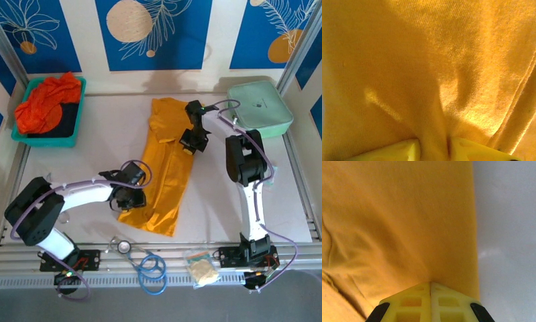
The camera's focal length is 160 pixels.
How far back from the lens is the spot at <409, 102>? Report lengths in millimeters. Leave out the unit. 77
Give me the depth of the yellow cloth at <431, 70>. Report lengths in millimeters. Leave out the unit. 73
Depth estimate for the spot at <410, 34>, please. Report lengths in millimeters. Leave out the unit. 68
